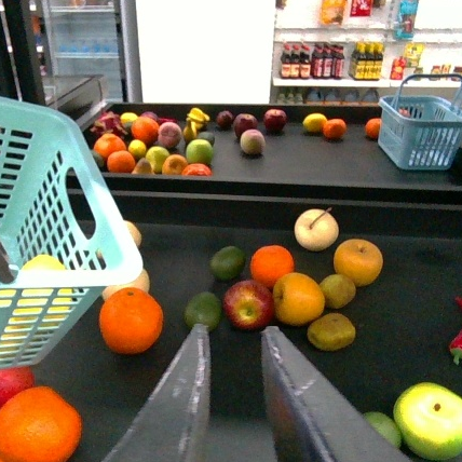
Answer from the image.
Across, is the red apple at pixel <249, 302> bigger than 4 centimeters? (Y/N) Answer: Y.
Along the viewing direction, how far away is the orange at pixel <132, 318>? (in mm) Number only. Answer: 614
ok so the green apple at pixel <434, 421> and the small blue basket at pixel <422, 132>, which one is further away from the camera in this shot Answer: small blue basket
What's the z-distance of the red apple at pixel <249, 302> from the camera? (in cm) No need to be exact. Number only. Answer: 66
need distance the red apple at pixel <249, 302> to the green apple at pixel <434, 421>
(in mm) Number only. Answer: 283
